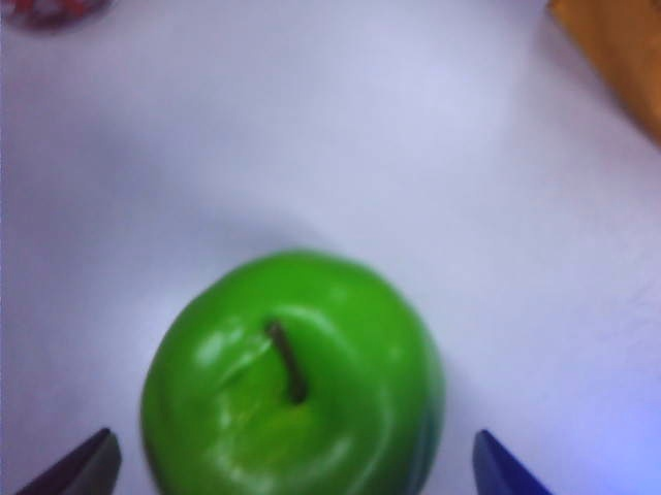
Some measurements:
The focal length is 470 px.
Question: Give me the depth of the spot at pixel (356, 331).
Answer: 11.2 cm

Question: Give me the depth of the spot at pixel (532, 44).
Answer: 22.3 cm

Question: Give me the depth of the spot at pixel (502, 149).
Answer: 20.5 cm

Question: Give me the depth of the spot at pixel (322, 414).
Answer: 10.5 cm

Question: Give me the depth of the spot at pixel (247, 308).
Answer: 11.0 cm

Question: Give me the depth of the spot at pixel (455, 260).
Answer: 18.9 cm

